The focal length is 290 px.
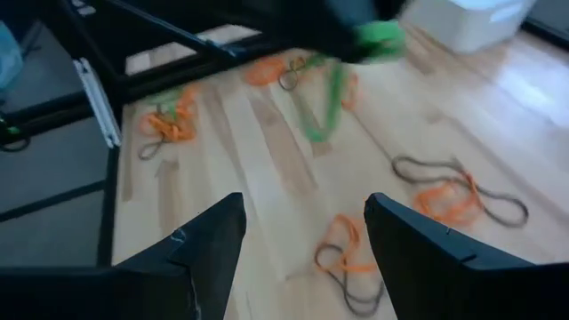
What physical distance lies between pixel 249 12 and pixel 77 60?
497mm

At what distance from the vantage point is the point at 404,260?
3.17 inches

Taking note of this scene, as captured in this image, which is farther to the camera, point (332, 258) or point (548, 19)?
point (548, 19)

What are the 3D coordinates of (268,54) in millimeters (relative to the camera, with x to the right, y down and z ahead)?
(-29, -214, 590)

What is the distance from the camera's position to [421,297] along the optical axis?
0.240 feet

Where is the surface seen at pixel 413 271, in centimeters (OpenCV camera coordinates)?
(3.5, 3.0, 7.6)

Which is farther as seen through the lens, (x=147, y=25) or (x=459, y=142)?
(x=147, y=25)

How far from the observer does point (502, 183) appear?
336 mm

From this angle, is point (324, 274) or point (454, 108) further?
point (454, 108)

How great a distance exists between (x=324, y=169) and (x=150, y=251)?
1.109 ft

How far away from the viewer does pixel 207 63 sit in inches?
22.80

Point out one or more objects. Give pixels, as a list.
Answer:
- green band (324, 106)

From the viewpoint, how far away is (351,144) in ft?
1.34

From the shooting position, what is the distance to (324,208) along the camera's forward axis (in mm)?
354

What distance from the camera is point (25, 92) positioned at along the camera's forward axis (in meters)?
2.49

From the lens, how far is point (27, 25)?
9.873 ft

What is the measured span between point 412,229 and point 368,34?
61mm

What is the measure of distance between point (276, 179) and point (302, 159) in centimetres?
4.7
